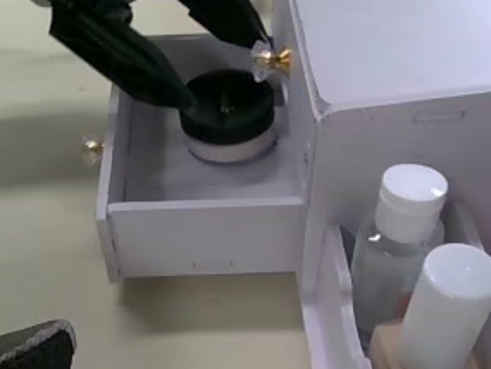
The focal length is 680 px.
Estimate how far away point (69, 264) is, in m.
0.35
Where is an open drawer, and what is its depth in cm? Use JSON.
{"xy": [200, 207], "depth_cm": 30.2}
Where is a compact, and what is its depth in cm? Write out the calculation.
Pixel: (228, 111)
Edges: (180, 115), (274, 115)
Span in the image = 274 − 180 = 94 px
Real span ≈ 5.2 cm
Depth = focal length × real span / span in the image = 680 × 5.2 / 94 = 37.6 cm
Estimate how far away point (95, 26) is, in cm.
30.8
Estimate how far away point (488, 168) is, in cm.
27.6
